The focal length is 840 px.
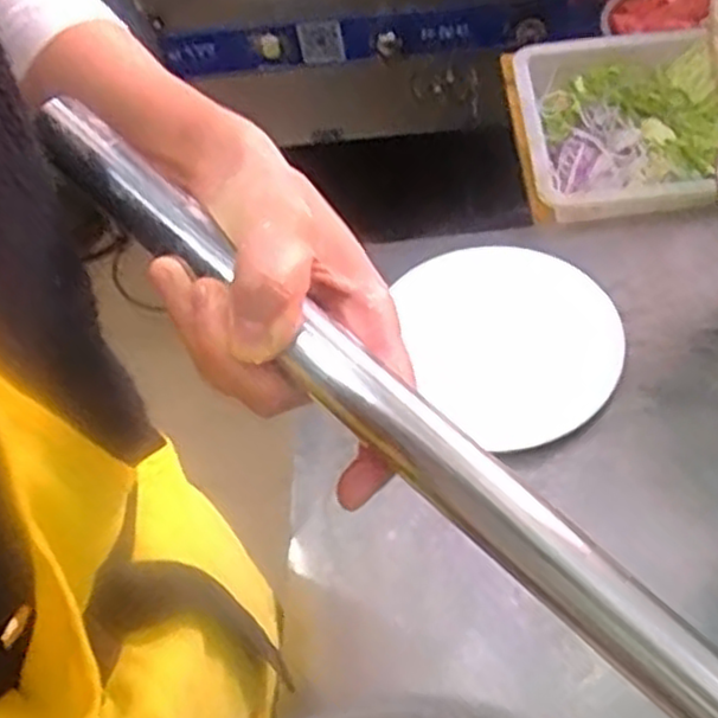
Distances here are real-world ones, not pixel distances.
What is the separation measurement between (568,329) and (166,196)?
1.653ft

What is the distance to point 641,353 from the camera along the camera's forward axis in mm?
718

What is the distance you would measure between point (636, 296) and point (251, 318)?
0.585 metres

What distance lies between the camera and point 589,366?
0.722m

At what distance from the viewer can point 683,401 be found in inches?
26.59

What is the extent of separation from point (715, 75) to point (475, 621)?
2.025ft

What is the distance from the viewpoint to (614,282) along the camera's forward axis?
2.603 feet

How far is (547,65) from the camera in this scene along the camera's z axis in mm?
967

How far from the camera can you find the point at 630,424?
67.4 cm

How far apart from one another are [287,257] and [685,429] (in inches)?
19.39

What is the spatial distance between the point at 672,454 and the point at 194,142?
472 millimetres

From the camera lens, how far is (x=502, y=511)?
10.00 inches

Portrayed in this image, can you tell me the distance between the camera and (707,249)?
786 millimetres

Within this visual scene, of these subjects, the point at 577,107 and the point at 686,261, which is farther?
the point at 577,107

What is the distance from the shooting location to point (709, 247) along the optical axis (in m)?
0.787

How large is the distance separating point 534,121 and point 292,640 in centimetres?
61.3

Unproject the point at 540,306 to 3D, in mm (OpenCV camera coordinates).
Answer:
(167, -47, 758)

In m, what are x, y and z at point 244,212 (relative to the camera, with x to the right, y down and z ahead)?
(-0.037, -0.048, 0.283)

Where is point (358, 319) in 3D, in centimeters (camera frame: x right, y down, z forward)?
(0.0, -1.4, 30.0)

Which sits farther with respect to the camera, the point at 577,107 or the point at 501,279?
the point at 577,107
